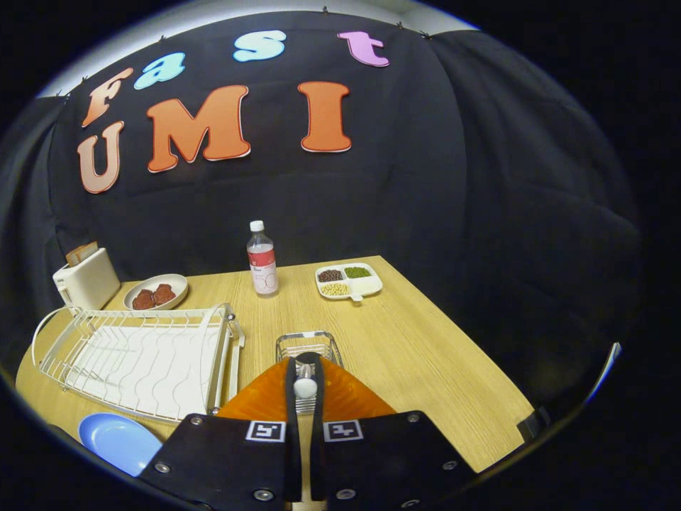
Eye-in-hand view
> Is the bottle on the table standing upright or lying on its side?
Standing upright
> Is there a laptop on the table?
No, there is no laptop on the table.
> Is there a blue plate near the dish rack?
Yes, a blue plate is just in front of the dish rack.
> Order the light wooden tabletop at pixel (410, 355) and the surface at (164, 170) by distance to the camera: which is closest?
light wooden tabletop at pixel (410, 355)
